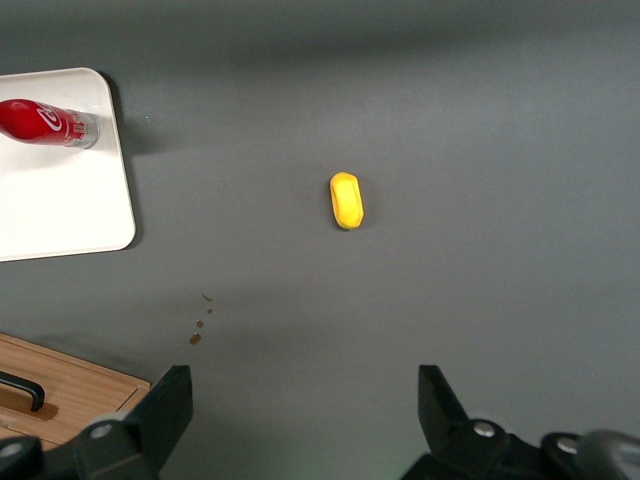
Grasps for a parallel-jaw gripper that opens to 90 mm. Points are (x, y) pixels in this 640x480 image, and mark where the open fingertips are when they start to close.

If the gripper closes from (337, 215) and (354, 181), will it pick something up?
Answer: No

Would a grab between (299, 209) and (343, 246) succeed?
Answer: No

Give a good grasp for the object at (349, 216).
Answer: [[326, 203], [366, 196]]

